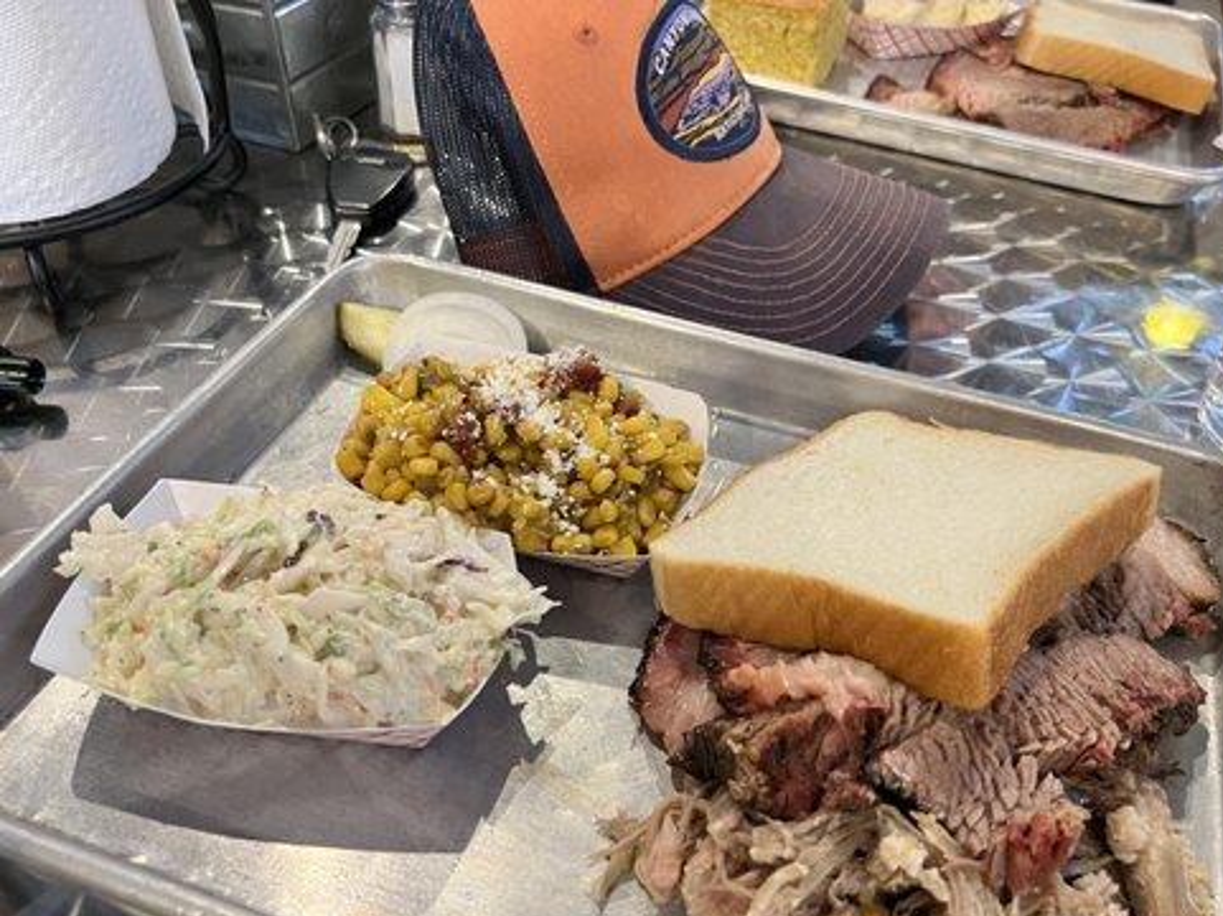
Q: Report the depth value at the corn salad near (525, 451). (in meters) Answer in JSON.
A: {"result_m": 0.561}
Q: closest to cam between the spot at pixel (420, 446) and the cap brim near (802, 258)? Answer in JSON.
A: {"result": "spot at pixel (420, 446)"}
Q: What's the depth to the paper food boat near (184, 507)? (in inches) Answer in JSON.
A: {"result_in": 22.1}
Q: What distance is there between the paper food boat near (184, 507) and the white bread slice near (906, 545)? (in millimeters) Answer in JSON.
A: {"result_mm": 223}
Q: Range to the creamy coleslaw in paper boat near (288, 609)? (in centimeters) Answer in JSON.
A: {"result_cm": 50.6}
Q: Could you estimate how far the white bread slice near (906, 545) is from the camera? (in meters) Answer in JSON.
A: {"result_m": 0.531}
